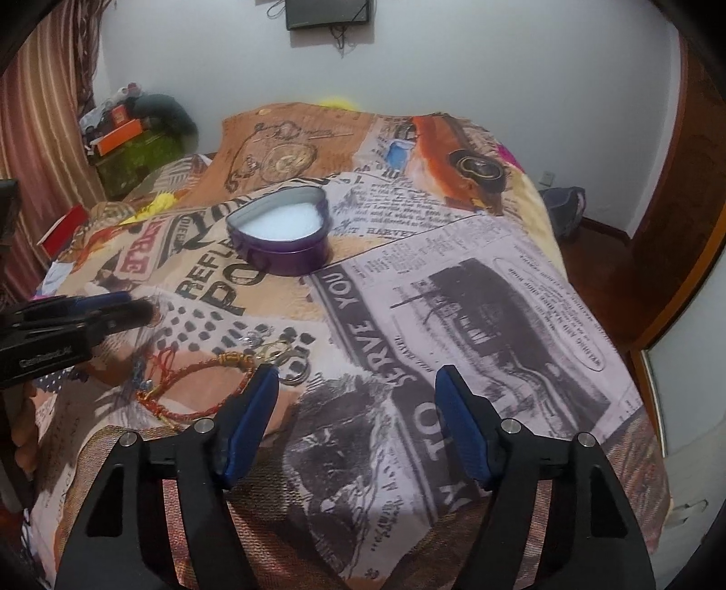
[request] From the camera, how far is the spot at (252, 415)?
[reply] Somewhere near 8.5 cm.
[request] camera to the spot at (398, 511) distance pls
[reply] It's 9.5 cm away.
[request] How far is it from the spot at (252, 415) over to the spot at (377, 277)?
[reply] ~15.1 cm
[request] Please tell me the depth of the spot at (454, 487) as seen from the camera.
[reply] The camera is 10.1 cm from the spot at (454, 487).
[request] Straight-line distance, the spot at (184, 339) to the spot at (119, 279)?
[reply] Close to 17.2 cm.
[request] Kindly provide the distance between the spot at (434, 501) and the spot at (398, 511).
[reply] Estimated: 1.7 cm.
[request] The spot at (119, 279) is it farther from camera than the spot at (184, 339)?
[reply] yes
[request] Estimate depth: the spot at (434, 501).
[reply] 9.8 cm.
